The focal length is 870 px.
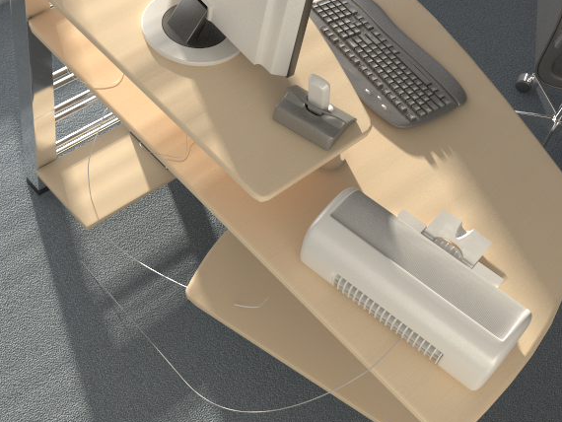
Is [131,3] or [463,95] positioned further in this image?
[463,95]

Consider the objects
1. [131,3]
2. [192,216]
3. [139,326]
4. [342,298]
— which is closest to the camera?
[342,298]

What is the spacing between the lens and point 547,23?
2649 millimetres

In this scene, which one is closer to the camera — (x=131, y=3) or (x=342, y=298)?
(x=342, y=298)

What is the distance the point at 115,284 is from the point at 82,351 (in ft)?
0.78

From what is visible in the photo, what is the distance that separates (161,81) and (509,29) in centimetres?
214

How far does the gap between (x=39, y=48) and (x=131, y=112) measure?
416 mm

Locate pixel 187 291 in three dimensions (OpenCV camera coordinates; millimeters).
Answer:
(-243, 210, 2270)

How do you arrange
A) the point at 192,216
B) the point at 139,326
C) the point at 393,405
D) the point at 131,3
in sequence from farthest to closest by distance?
the point at 192,216 → the point at 139,326 → the point at 393,405 → the point at 131,3

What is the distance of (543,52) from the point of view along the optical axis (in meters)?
2.63

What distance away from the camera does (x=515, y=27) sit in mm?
3602

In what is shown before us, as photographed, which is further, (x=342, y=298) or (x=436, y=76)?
(x=436, y=76)

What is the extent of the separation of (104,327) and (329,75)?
40.3 inches

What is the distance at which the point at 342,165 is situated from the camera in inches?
79.4

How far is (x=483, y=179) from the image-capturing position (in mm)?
2066

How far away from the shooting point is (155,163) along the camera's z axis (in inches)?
106

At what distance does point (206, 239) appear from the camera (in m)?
2.72

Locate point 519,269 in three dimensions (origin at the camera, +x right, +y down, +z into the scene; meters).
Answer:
(0.51, 0.13, 1.93)

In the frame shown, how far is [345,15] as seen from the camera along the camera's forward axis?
2.30m

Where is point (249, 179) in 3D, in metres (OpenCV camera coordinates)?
(-0.06, -0.06, 1.74)

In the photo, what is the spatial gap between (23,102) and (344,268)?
3.85 ft

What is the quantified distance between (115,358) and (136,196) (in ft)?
1.60

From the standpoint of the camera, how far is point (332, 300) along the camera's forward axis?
70.7 inches
